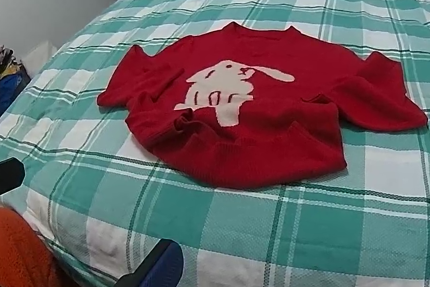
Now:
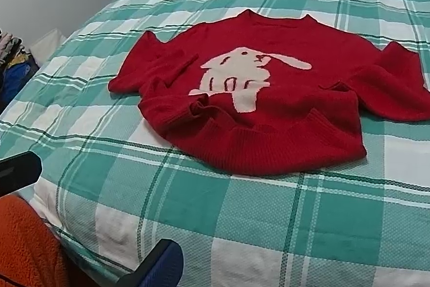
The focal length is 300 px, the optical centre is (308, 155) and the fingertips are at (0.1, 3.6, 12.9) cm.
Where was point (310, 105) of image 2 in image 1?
[292, 117]
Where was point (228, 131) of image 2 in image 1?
[211, 145]
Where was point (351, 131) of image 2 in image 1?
[331, 143]
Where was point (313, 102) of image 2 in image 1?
[294, 114]
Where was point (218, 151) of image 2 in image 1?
[202, 165]
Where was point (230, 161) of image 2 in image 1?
[214, 175]
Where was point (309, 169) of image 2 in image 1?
[290, 181]
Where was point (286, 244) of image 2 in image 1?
[268, 254]
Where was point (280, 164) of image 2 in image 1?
[262, 177]
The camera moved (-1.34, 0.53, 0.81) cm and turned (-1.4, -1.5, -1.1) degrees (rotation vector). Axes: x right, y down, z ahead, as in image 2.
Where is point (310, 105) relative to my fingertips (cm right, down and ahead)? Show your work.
Match in image 1: (292, 117)
Lens distortion: small
Corrected for the turn = (292, 117) rotated by (1.4, 1.5, 1.1) degrees = (301, 109)
Parallax in x = 301 - 310 = -9 px, too small to triangulate
Depth: about 37.1 cm
Right of the camera: about 0.4 cm
Down from the camera: about -6.3 cm
Offset = (right, down, depth) - fingertips = (0.4, -6.3, 37.1) - (0.1, 3.6, 12.9) = (0.3, -9.9, 24.2) cm
Between the fingers? no
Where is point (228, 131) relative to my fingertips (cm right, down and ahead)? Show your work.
Match in image 1: (211, 145)
Lens distortion: small
Corrected for the turn = (211, 145) rotated by (1.4, 1.5, 1.1) degrees = (220, 136)
Parallax in x = 220 - 228 = -8 px, too small to triangulate
Depth: about 34.7 cm
Right of the camera: about -9.5 cm
Down from the camera: about -2.8 cm
Offset = (right, down, depth) - fingertips = (-9.5, -2.8, 34.7) - (0.1, 3.6, 12.9) = (-9.6, -6.4, 21.8) cm
Between the fingers? no
